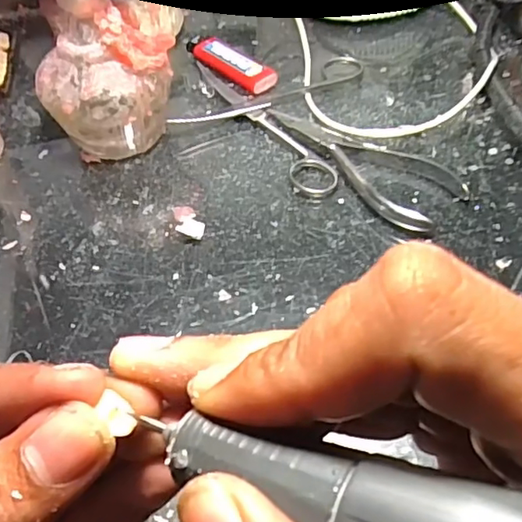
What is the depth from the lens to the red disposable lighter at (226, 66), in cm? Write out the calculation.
Edge pixels: (189, 41), (272, 87)
Actual size across the view ≈ 6.6 cm
Size in pixels = √((272 − 189)² + (87 − 41)²) = 95 px
Focal length ≈ 570 px
Depth = focal length × actual size ÷ size in pixels = 570 × 6.6 ÷ 95 = 39.6 cm
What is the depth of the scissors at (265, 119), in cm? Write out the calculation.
Edge pixels: (179, 155), (362, 67)
Actual size across the view ≈ 12.9 cm
Size in pixels = √((362 − 179)² + (155 − 67)²) = 203 px
Depth = focal length × actual size ÷ size in pixels = 570 × 12.9 ÷ 203 = 36.2 cm
